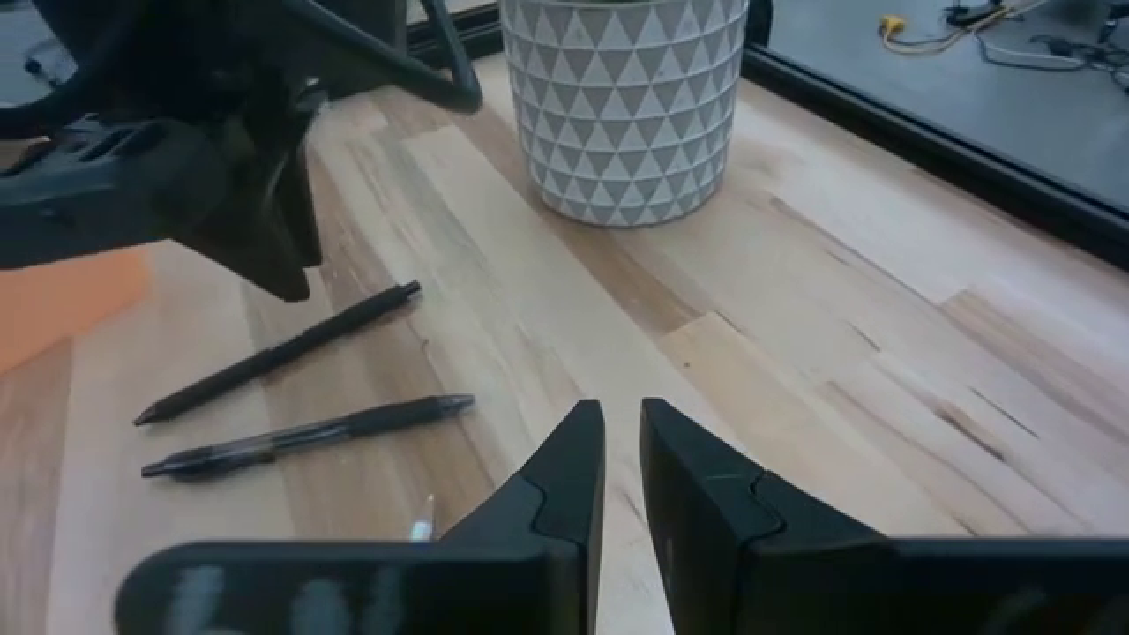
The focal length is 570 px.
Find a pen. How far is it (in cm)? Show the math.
Position in the image: (209, 461)
Edges: (144, 476), (471, 403)
Size in the image = sqrt((471 - 144)^2 + (476 - 403)^2) = 335 px
Physical size: about 14.3 cm
Depth = focal length * physical size / size in the image = 570 * 14.3 / 335 = 24.3 cm
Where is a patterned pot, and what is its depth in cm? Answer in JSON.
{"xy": [625, 67], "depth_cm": 27.1}
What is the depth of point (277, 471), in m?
0.246
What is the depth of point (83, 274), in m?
0.302
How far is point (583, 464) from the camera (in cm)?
7.6
